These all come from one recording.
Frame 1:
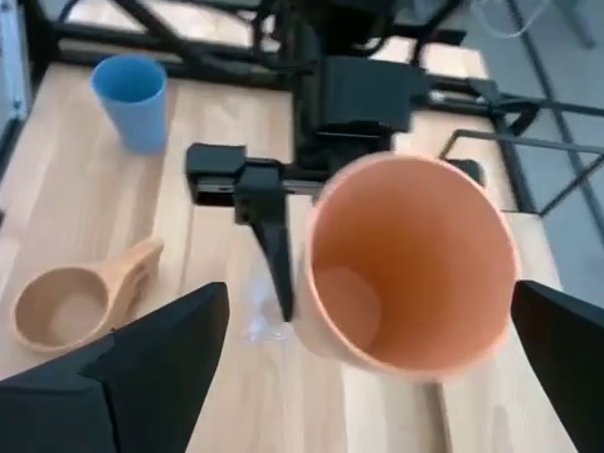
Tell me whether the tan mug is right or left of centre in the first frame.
Left
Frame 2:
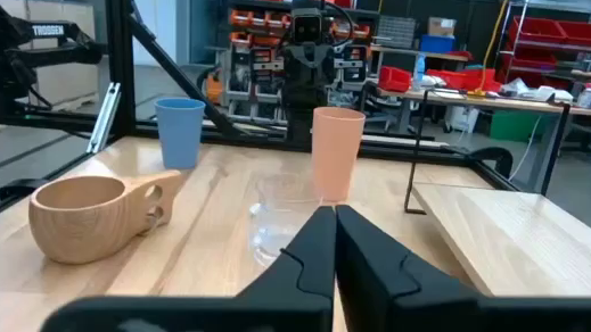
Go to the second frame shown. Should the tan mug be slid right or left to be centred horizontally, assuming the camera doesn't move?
Right
